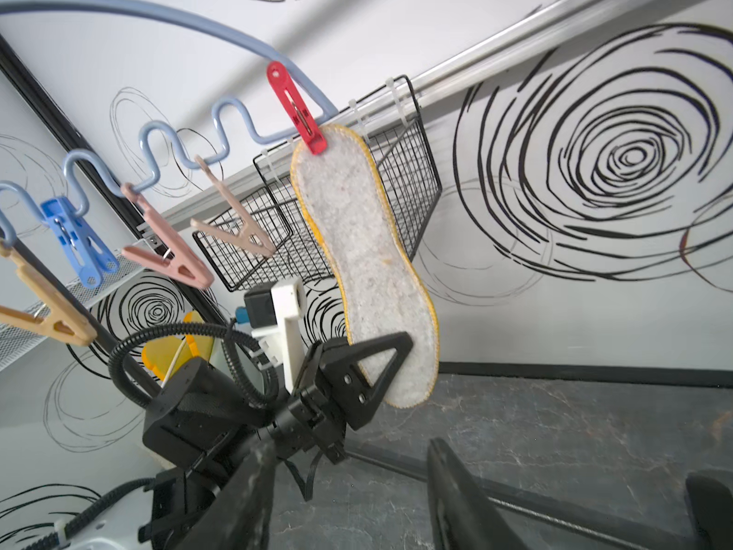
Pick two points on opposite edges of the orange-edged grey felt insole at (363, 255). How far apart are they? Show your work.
True size ≈ 21.0 cm
Edges: (322, 153), (422, 401)
Size in the image = √((422 - 322)² + (401 - 153)²) = 267 px
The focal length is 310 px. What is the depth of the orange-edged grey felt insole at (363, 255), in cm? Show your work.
Depth = focal length × true size / size in the image = 310 × 21.0 / 267 = 24.4 cm
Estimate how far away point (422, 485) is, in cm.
39.9
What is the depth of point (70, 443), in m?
0.63
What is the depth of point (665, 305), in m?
0.37
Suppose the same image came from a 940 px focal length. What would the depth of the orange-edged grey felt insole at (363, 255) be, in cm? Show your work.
Depth = focal length × true size / size in the image = 940 × 21.0 / 267 = 73.9 cm
